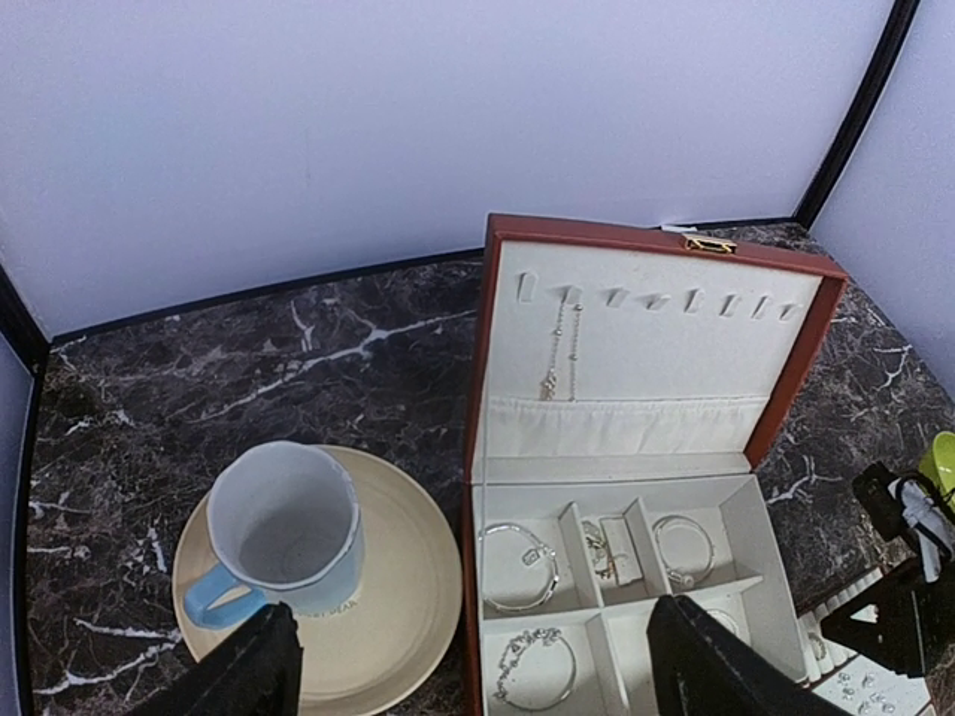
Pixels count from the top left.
Measured from the fingertips, the mug at (284, 515) is 23.9 centimeters away.
Relative to the camera, the cream plate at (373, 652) sits at a depth of 29.6 centimeters.
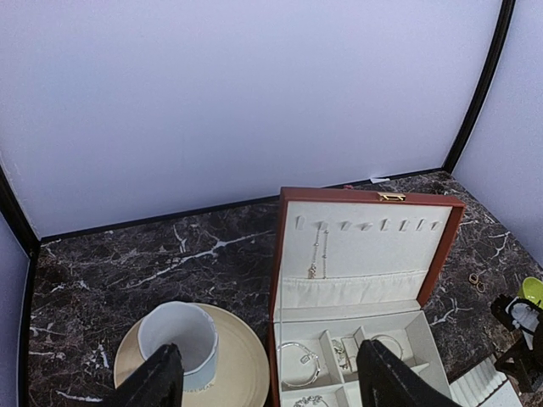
Measured from the fingertips, the mixed jewelry at (310, 355) is 31.6 centimeters away.
Relative to the camera, the jewelry box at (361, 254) sits at a depth of 33.5 centimeters.
